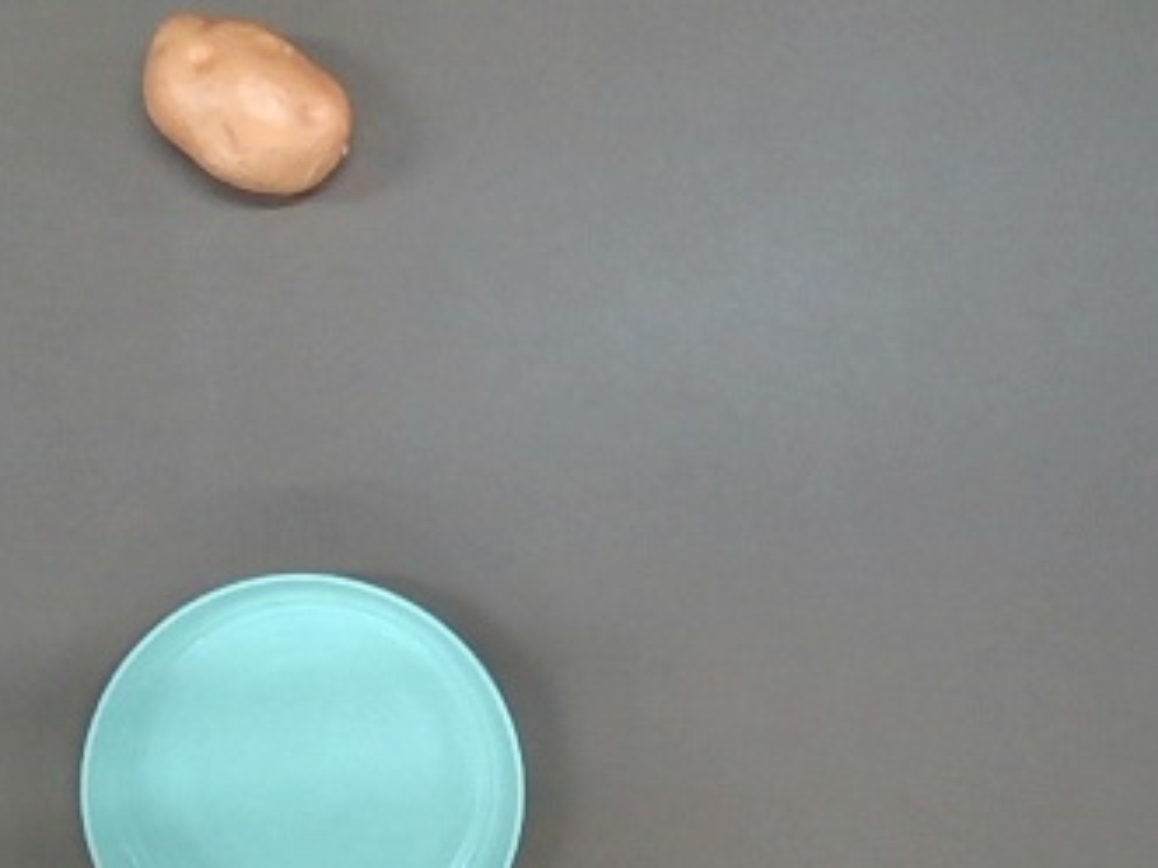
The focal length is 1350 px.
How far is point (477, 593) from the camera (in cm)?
63.1
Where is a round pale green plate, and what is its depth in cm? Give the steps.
Position in the image: (302, 775)
Endpoints: (82, 791), (523, 791)
Apparent size = 523 - 82 = 441 px
Actual size ~ 19.7 cm
Distance from the camera = focal length * actual size / apparent size = 1350 * 19.7 / 441 = 60.3 cm
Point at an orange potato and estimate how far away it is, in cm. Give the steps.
Position in the image: (239, 99)
Endpoints: (156, 32), (330, 172)
Apparent size = sqrt((330 - 156)**2 + (172 - 32)**2) = 223 px
Actual size ~ 9.2 cm
Distance from the camera = focal length * actual size / apparent size = 1350 * 9.2 / 223 = 55.7 cm
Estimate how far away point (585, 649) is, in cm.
63.4
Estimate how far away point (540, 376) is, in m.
0.63
